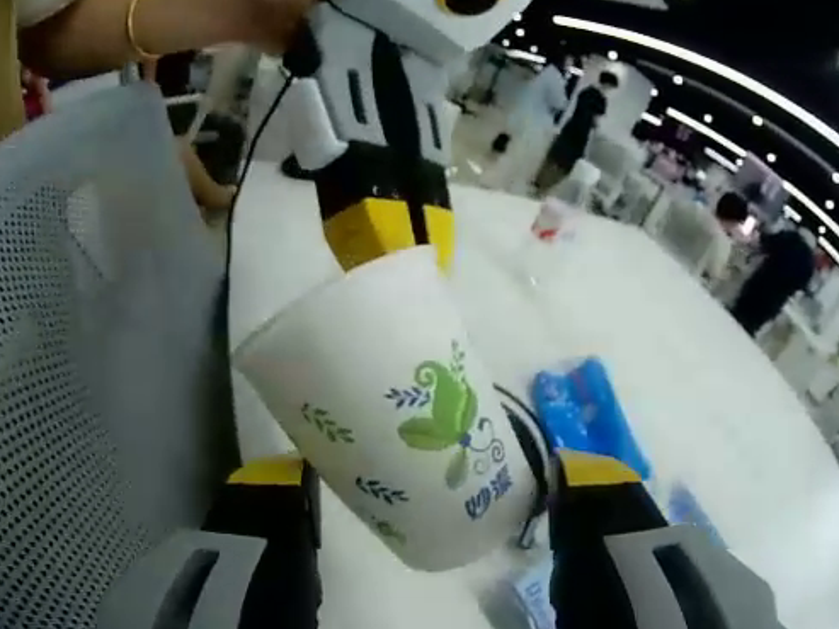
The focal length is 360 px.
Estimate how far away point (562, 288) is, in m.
0.50
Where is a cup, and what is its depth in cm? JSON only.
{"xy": [368, 373], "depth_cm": 7.5}
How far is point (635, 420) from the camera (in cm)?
32.2
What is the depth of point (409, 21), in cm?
11.5
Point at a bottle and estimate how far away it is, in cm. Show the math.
Position in the image: (562, 209)
Edge pixels: (538, 213), (576, 230)
Span in pixels = sqrt((576 - 538)^2 + (230 - 213)^2) = 42 px
Actual span: about 5.1 cm
Depth = focal length * actual span / span in pixels = 360 * 5.1 / 42 = 43.7 cm
